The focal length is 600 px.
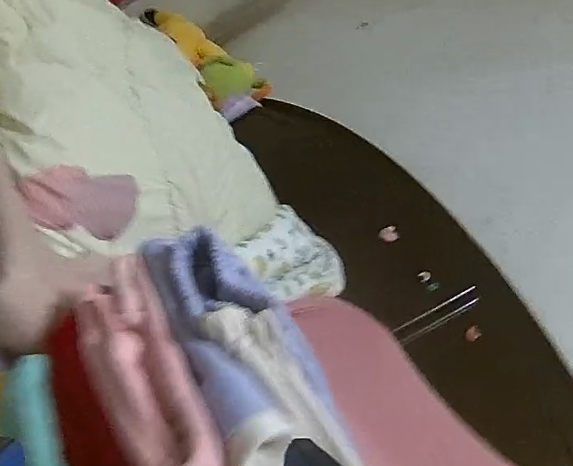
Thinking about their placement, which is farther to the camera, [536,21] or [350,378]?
[536,21]

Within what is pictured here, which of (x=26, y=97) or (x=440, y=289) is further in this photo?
(x=440, y=289)

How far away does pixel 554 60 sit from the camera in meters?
1.343

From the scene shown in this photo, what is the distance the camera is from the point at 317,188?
1278 millimetres

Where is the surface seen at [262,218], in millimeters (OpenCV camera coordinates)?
(-42, -26, 1049)

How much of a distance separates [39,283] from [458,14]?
4.814 feet

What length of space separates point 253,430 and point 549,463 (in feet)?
2.703

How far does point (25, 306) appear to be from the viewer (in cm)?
33.8

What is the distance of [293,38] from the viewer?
5.600 feet

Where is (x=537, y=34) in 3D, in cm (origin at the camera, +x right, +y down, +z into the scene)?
(66.4, -51.8, 139.9)

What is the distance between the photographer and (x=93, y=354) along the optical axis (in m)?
0.305

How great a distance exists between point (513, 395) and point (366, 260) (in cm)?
37.9

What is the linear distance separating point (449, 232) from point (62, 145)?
0.791 metres

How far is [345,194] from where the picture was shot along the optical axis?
1.268 metres

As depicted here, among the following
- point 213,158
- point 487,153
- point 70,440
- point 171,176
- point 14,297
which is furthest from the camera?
point 487,153

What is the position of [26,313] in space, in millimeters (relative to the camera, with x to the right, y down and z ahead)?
(-157, 47, 337)

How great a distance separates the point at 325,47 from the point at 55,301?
1423 millimetres

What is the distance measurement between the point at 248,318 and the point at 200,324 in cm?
2.5

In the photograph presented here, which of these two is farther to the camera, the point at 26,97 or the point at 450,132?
the point at 450,132

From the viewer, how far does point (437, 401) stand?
92.6 centimetres

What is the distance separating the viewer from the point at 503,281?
1102 mm

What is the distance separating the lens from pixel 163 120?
861 millimetres

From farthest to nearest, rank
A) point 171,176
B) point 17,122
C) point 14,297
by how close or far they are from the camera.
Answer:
point 171,176
point 17,122
point 14,297
